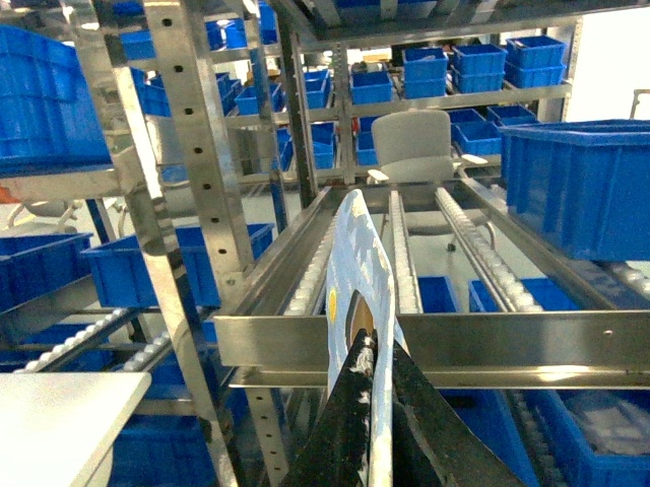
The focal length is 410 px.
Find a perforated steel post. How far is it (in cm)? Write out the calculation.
Position in the image: (202, 202)
Endpoints: (183, 153), (230, 142)
Size in the image = sqrt((230 - 183)**2 + (153 - 142)**2) = 48 px
Real size ~ 6.8 cm
Depth = focal length * real size / size in the image = 410 * 6.8 / 48 = 58.1 cm
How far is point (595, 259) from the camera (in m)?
0.576
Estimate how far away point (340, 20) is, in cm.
100.1
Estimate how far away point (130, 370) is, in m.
0.823
